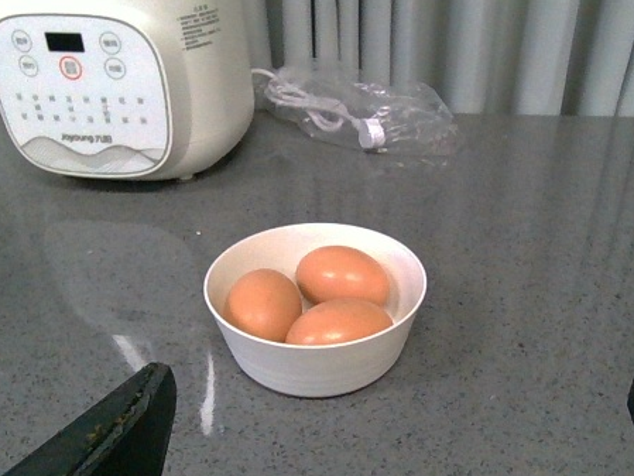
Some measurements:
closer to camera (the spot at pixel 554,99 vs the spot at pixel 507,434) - The spot at pixel 507,434.
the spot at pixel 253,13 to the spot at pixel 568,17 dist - 0.370 metres.
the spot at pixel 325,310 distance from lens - 0.285 metres.
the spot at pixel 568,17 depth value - 0.643 metres.
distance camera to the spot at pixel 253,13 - 0.679 metres.
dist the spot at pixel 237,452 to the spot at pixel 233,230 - 0.220 metres.
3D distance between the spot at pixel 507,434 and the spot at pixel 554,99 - 0.552 metres.
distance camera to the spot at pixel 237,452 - 0.260 metres.
